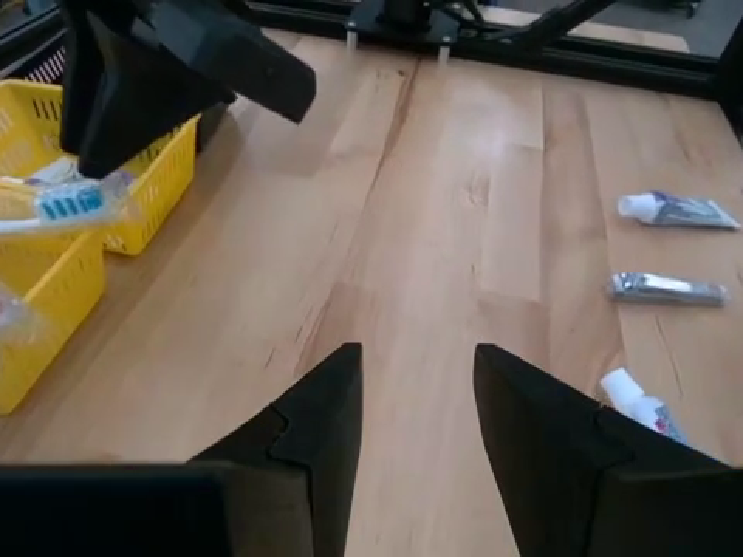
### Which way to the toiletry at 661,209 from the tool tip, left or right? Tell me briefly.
Pretty sure it's right.

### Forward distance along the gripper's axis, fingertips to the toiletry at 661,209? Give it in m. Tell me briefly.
It's 0.280 m.

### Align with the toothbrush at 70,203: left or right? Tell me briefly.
My answer: left.

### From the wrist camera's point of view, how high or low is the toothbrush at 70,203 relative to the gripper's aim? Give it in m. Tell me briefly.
It's 0.007 m up.

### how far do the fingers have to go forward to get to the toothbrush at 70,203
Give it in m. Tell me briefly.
Around 0.155 m to go.

